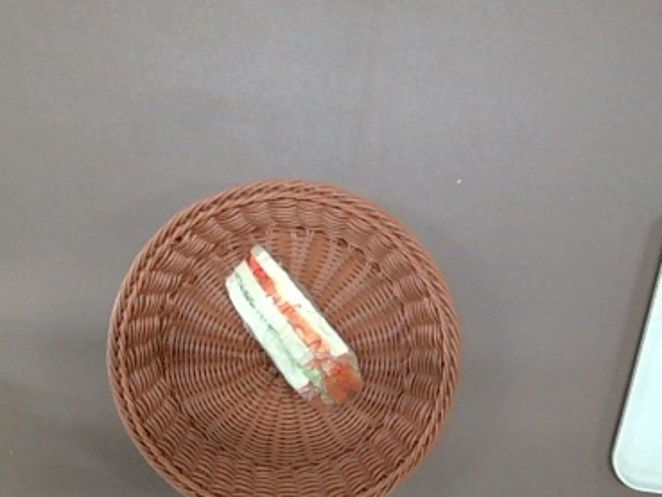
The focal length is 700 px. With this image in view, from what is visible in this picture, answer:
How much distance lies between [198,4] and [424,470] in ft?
1.498

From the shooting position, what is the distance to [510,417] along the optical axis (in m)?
0.633

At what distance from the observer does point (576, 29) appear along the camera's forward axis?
60.7 cm

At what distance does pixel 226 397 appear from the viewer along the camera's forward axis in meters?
0.613

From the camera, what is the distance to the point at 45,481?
0.632 meters

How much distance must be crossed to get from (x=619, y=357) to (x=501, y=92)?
26.0cm

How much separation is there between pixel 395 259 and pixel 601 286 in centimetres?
19.3

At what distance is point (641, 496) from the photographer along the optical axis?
2.105 feet

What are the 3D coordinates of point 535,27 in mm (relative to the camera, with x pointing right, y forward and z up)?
(170, 606, 181)

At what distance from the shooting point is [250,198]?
56.0cm

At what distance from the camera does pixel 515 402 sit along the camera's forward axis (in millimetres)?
632

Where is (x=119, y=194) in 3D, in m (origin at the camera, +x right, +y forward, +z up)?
(-0.185, 0.612, 0.046)

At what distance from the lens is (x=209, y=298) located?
60.8 cm

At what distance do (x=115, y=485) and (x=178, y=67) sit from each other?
38.4 centimetres

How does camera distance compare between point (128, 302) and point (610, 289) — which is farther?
point (610, 289)

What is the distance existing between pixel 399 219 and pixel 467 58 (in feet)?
0.475

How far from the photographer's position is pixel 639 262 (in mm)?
624

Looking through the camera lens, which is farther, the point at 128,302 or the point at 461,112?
the point at 461,112

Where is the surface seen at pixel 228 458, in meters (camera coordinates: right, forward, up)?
(-0.092, 0.609, -0.189)

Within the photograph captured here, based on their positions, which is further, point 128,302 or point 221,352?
point 221,352

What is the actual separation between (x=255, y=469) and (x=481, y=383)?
22.0cm
